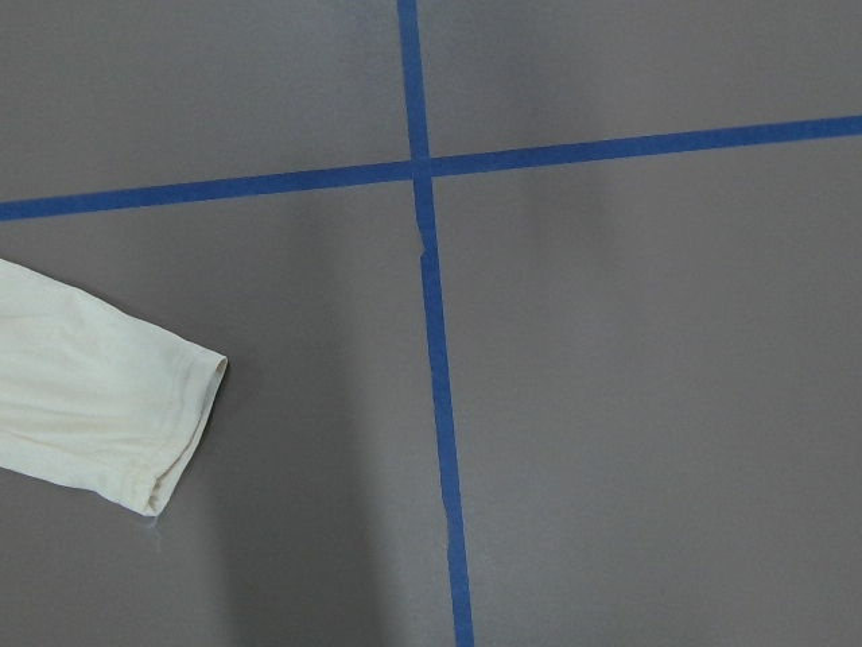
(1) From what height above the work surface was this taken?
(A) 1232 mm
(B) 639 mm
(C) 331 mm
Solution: C
